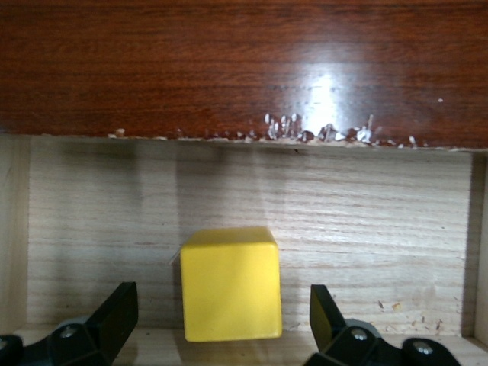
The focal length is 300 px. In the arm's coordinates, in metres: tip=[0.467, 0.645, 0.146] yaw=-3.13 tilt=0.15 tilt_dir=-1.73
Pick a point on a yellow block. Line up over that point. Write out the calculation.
Yellow block: at (229, 284)
Going straight down, the gripper lands at: (226, 291)
Error right in the image ≈ 0.003 m
Error up in the image ≈ 0.009 m
Image right, in the arm's axes = (cos(yaw), sin(yaw)) = (cos(-3.13), sin(-3.13)) = (-1.000, -0.012)
Image up, in the arm's axes = (-sin(yaw), cos(yaw)) = (0.012, -1.000)
Move = error right × image right + error up × image up = 0.003 × (-1.000, -0.012) + 0.009 × (0.012, -1.000) = (-0.003, -0.009) m
Target = tip + move = (0.467, 0.645) + (-0.003, -0.009) = (0.464, 0.636) m
Length of the move = √((-0.003)² + (-0.009)²) = 0.009 m
Lined up to begin with (within 0.02 m)? 0.009 < 0.02, so yes
